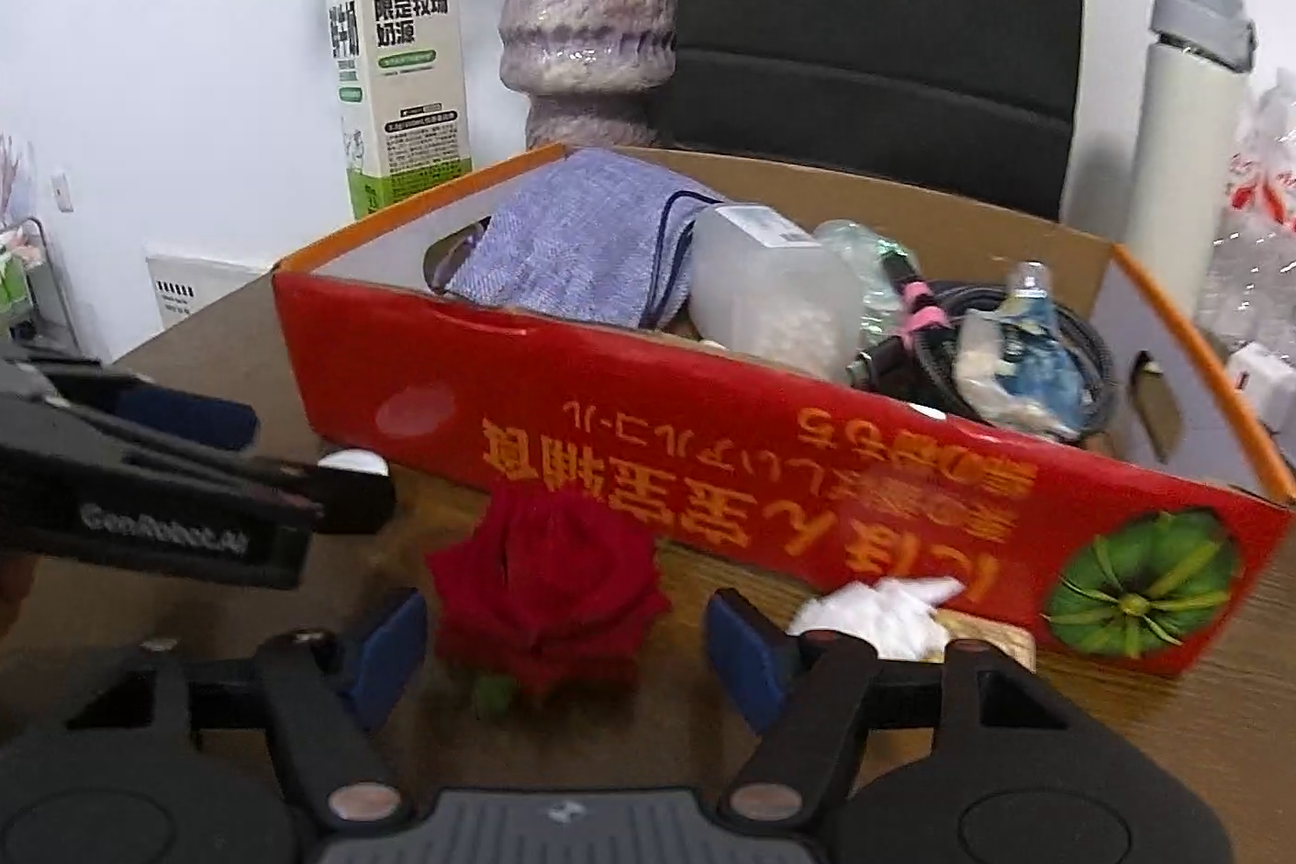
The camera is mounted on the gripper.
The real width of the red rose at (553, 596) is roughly 5 cm.
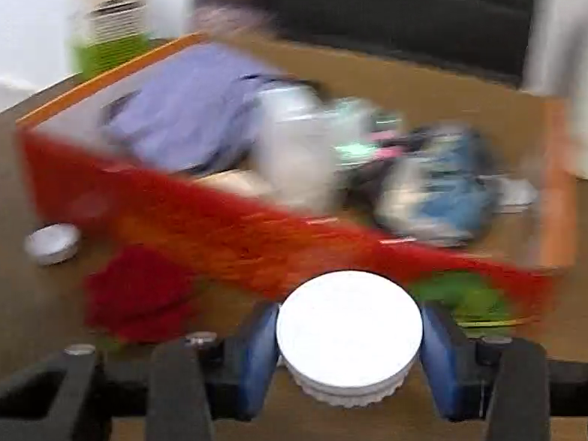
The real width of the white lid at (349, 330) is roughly 3 cm.
